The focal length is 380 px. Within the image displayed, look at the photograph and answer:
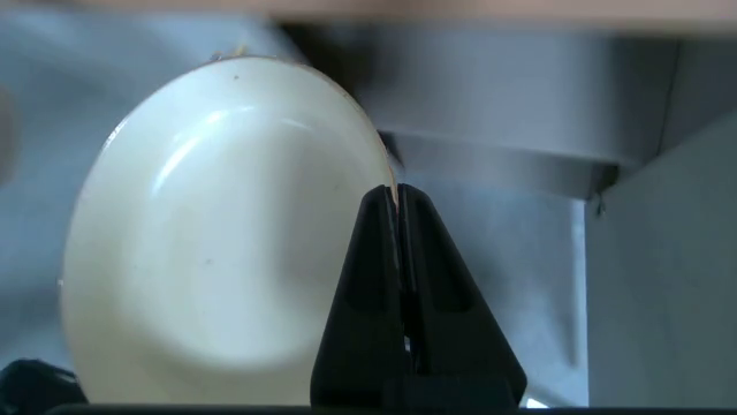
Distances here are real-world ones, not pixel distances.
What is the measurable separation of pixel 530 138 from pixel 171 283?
1.573ft

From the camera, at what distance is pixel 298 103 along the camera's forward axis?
200mm

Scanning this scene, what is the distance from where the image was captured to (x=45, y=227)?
1.990ft

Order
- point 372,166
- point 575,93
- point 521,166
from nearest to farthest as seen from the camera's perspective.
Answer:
point 372,166, point 575,93, point 521,166

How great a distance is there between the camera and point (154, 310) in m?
0.198

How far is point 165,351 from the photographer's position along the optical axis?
0.190 metres

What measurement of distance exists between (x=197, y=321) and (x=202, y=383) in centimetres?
3.1

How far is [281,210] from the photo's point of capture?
0.682 ft

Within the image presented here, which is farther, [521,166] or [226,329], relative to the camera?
[521,166]

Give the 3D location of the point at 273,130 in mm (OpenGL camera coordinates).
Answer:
(-51, 42, -211)

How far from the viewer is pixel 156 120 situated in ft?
0.669

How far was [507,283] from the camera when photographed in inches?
35.01

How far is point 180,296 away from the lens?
0.203 m

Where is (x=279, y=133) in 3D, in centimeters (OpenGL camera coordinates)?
(-4.8, 4.1, -21.1)

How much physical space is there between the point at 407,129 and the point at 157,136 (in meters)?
0.426

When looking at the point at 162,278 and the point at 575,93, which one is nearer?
the point at 162,278

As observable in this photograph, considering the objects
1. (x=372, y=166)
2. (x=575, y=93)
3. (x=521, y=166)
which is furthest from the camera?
(x=521, y=166)

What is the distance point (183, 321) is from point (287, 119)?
121 millimetres

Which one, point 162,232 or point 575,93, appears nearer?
point 162,232

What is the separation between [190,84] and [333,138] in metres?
0.082

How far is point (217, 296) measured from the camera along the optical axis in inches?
7.98

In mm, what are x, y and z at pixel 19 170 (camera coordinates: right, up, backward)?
(-518, 54, -563)

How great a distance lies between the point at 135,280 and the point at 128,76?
17.41 inches
